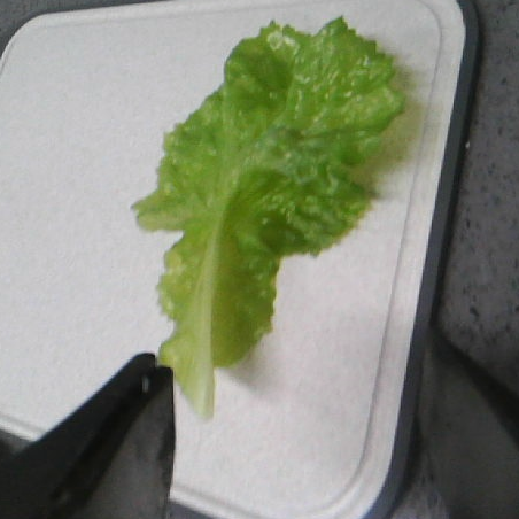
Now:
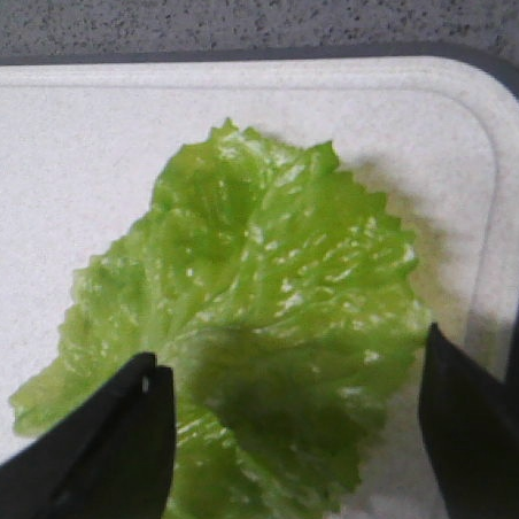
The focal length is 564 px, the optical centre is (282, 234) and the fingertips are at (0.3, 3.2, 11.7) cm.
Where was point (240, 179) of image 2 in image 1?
[281, 60]
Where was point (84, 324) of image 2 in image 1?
[174, 165]
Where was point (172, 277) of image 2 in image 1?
[242, 116]
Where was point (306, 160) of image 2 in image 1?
[327, 31]
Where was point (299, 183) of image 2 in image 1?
[322, 43]
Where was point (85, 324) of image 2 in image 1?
[175, 165]
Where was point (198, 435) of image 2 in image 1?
[264, 205]
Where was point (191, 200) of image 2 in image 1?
[251, 70]
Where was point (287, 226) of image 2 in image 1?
[316, 68]
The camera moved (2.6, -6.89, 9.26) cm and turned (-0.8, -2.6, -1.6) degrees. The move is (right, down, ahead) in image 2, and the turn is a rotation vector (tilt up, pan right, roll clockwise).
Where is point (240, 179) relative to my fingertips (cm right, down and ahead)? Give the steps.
Same point in image 1: (281, 60)
Lens distortion: small
Corrected for the turn = (281, 60) rotated by (0.8, 2.6, 1.6) degrees = (312, 52)
Shift in y = 52 - 179 = -127 px
Pixels from centre = 52 - 234 = -182 px
Depth = (focal length * move down - pixels from centre * move ahead) / shift = (564 * (-6.89) - (-182) * 9.26) / (-127) = (-3885.96 - (-1685.32)) / (-127) = -2200.64 / (-127) = 17.3 cm
Right of the camera = (x - centre x) * depth / focal length = (240 - 282) * 17.3 / 564 = -1.3 cm
Down from the camera = (y - centre y) * depth / focal length = (179 - 234) * 17.3 / 564 = -1.7 cm
From the fingertips = (right, down, depth) - fingertips = (-1.3, -1.7, 17.3) - (0.3, 3.2, 11.7) = (-1.6, -4.9, 5.6) cm
Would the fingertips close on that exact spot? no
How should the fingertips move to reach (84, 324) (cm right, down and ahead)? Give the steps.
Same point in image 1: (174, 165)
Lens distortion: small
Corrected for the turn = (174, 165) rotated by (0.8, 2.6, 1.6) degrees = (202, 155)
Shift in y = 155 - 324 = -169 px
Pixels from centre = 155 - 234 = -79 px
Depth = (focal length * move down - pixels from centre * move ahead) / shift = (564 * (-6.89) - (-79) * 9.26) / (-169) = (-3885.96 - (-731.54)) / (-169) = -3154.42 / (-169) = 18.7 cm
Right of the camera = (x - centre x) * depth / focal length = (84 - 282) * 18.7 / 564 = -6.6 cm
Down from the camera = (y - centre y) * depth / focal length = (324 - 234) * 18.7 / 564 = 3.0 cm
From the fingertips = (right, down, depth) - fingertips = (-6.6, 3.0, 18.7) - (0.3, 3.2, 11.7) = (-6.9, -0.2, 7.0) cm
Would the fingertips close on that exact spot? no
